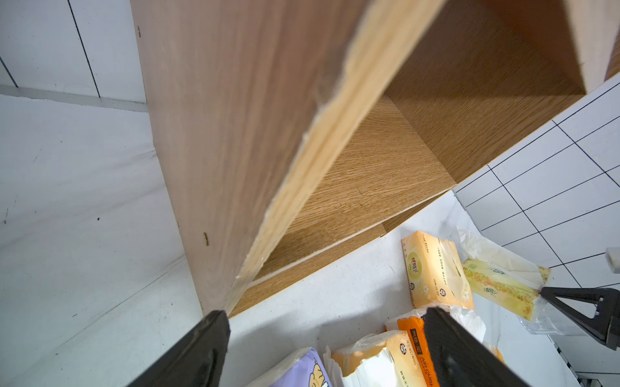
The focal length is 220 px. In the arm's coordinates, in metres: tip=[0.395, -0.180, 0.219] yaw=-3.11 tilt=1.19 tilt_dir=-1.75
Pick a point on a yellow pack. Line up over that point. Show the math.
Yellow pack: pixel (438, 282)
Spot straight below the gripper: (235, 353)
Error right in the picture: about 0.285 m
Error up in the picture: about 0.092 m
Picture right, in the arm's axes = (cos(yaw), sin(yaw)) = (cos(-3.11), sin(-3.11)) = (-1.000, -0.032)
Picture up, in the arm's axes = (-sin(yaw), cos(yaw)) = (0.032, -1.000)
Move = error right * picture right + error up * picture up = 0.285 * (-1.000, -0.032) + 0.092 * (0.032, -1.000) = (-0.282, -0.101) m
Goal = tip + move = (0.395, -0.180) + (-0.282, -0.101) = (0.113, -0.281) m
Length of the move = sqrt((-0.282)^2 + (-0.101)^2) = 0.300 m
Lined up before moving (within 0.02 m)? 0.300 >= 0.02, so no
